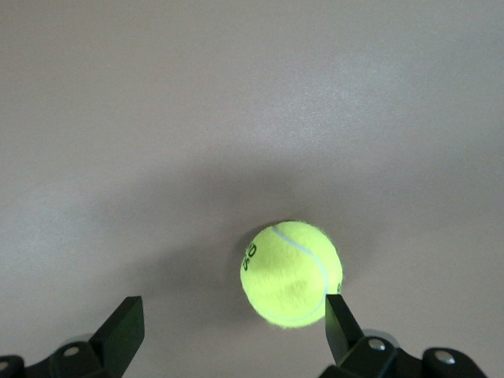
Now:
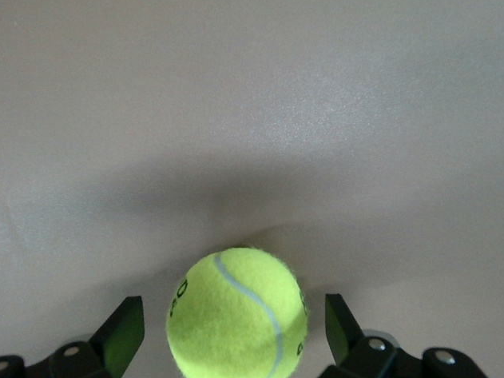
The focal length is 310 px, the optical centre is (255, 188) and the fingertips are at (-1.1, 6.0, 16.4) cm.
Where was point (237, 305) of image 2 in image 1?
[295, 256]
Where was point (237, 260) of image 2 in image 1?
[290, 228]
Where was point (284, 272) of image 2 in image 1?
[324, 235]
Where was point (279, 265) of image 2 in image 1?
[319, 231]
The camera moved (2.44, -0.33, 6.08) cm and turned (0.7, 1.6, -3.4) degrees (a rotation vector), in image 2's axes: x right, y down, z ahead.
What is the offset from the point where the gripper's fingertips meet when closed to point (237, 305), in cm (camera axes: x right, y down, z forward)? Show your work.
In image 1: (295, 256)
Lens distortion: small
Corrected for the turn = (295, 256) rotated by (-0.7, -1.6, 3.4) degrees = (282, 262)
Shift in x = 282 - 237 = 45 px
Pixels from centre = 282 - 255 = 27 px
Depth = (focal length × move right - pixels from centre × move ahead) / shift = (310 × 2.44 - 27 × 6.08) / 45 = (756.4 - 164.16) / 45 = 592.24 / 45 = 13.2 cm
Right of the camera = (x - centre x) × depth / focal length = (237 - 255) × 13.2 / 310 = -0.8 cm
Down from the camera = (y - centre y) × depth / focal length = (305 - 188) × 13.2 / 310 = 5.0 cm
Offset = (right, down, depth) - fingertips = (-0.8, 5.0, 13.2) - (-1.1, 6.0, 16.4) = (0.3, -1.0, -3.2) cm
Would the fingertips close on that exact spot? maybe
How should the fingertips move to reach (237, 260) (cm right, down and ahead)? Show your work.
In image 1: (290, 228)
Lens distortion: small
Corrected for the turn = (290, 228) rotated by (-0.7, -1.6, 3.4) degrees = (279, 233)
Shift in x = 279 - 237 = 42 px
Pixels from centre = 279 - 255 = 24 px
Depth = (focal length × move right - pixels from centre × move ahead) / shift = (310 × 2.44 - 24 × 6.08) / 42 = (756.4 - 145.92) / 42 = 610.48 / 42 = 14.5 cm
Right of the camera = (x - centre x) × depth / focal length = (237 - 255) × 14.5 / 310 = -0.8 cm
Down from the camera = (y - centre y) × depth / focal length = (260 - 188) × 14.5 / 310 = 3.4 cm
Offset = (right, down, depth) - fingertips = (-0.8, 3.4, 14.5) - (-1.1, 6.0, 16.4) = (0.3, -2.6, -1.9) cm
Would the fingertips close on that exact spot? no
